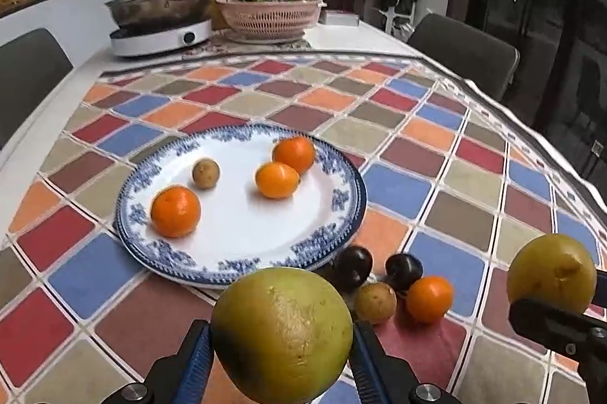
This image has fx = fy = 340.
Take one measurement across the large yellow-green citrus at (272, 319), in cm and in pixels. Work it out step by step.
True size ≈ 4.2 cm
Endpoints: (241, 277), (324, 391)
Size in pixels = √((324 - 241)² + (391 - 277)²) = 141 px
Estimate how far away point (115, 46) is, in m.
0.611
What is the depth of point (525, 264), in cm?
13.0
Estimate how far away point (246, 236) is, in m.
0.264
